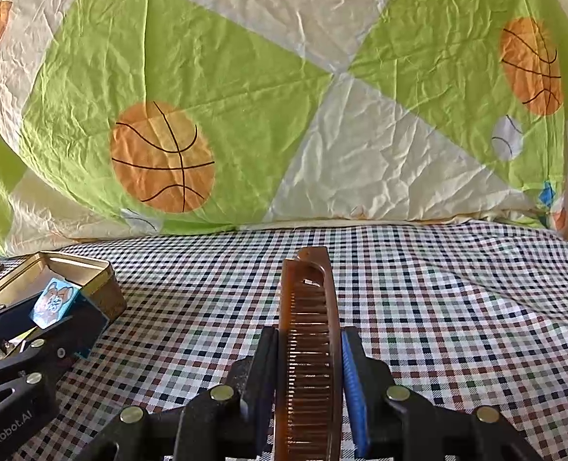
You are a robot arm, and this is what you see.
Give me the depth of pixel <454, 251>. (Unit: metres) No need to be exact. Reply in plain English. The camera is separated from pixel <454, 251> by 0.32 m.
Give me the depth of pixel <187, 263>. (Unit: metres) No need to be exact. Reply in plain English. The camera is separated from pixel <187, 263> by 0.36 m.
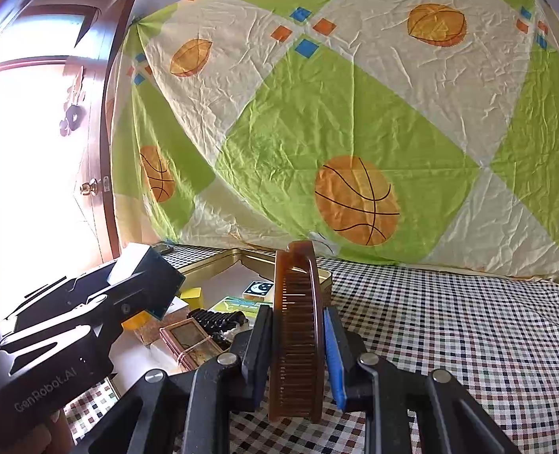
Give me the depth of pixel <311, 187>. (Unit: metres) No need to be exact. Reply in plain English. The camera is separated from pixel <311, 187> by 0.44 m.
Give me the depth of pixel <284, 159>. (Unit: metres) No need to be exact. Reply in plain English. The camera is separated from pixel <284, 159> by 0.45 m.
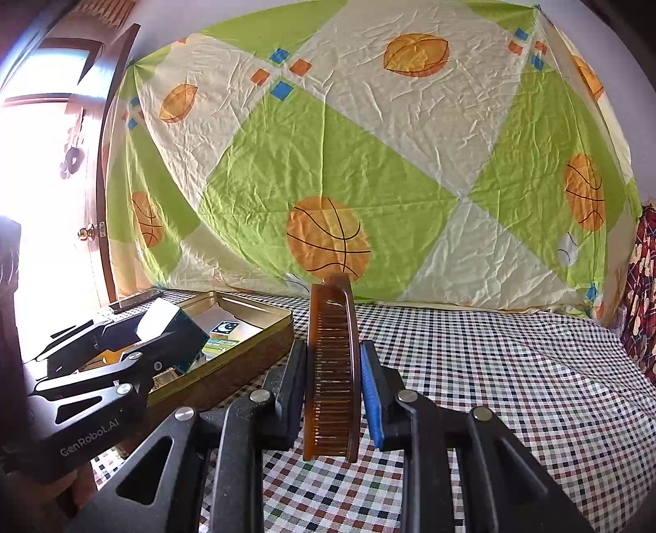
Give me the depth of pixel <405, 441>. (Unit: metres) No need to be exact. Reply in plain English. The camera is separated from pixel <405, 441> by 0.06 m.
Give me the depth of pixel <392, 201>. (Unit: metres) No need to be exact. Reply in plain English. The camera is separated from pixel <392, 201> by 0.40 m.
